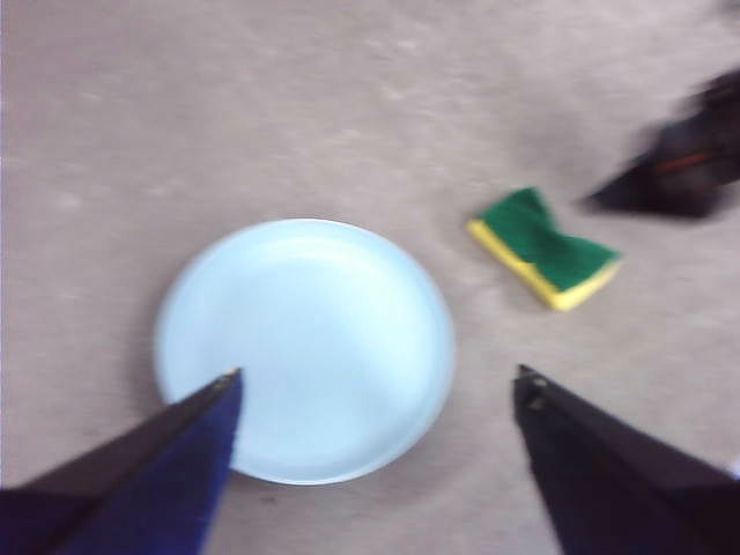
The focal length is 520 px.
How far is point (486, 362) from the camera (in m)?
0.404
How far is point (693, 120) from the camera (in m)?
0.357
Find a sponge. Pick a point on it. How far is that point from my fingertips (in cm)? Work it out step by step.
Where the fingertips would meet: pixel (378, 384), depth ≈ 13.3 cm
Sponge: pixel (544, 245), depth ≈ 43.5 cm
Ahead = object depth - fingertip depth = 43.5 - 13.3 = 30.2 cm
Right of the fingertips ≈ 13.7 cm
Down from the fingertips ≈ -5.4 cm
Total distance = √(ahead² + right² + down²) = √(30.2² + 13.7² + (-5.4)²) = 33.6 cm
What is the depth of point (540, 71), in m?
0.611
